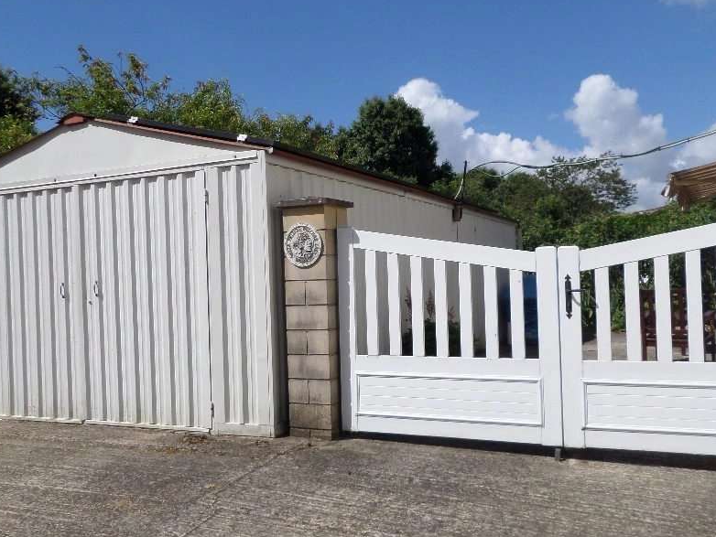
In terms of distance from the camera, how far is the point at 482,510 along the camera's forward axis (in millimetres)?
3802

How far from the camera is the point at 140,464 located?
199 inches

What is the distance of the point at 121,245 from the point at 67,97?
48.8ft

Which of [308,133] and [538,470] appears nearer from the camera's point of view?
[538,470]

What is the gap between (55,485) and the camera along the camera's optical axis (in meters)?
4.70

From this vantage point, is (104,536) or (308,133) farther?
(308,133)

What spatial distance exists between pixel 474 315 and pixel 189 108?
10.5 m

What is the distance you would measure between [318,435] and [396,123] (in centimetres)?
2076

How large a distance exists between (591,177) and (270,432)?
98.3 ft

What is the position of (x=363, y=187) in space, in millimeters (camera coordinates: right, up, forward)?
(59, 901, 7224)

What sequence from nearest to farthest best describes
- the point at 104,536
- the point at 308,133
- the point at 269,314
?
1. the point at 104,536
2. the point at 269,314
3. the point at 308,133

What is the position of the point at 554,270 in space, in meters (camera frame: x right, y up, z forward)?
(1.43, -0.01, 4.67)

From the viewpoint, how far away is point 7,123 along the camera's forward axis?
1615 centimetres

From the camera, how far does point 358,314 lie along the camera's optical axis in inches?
239

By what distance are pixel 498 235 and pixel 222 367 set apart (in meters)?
8.25

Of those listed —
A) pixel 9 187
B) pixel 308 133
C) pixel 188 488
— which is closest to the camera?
pixel 188 488

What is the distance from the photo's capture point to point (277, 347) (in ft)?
18.3

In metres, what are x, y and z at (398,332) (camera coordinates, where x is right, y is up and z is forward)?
(0.33, -0.51, 5.17)

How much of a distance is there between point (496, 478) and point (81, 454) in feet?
11.0

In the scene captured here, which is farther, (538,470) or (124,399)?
(124,399)

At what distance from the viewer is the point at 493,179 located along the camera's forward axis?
105 ft

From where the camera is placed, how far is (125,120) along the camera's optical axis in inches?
246

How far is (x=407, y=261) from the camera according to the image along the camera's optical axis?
8.79 metres
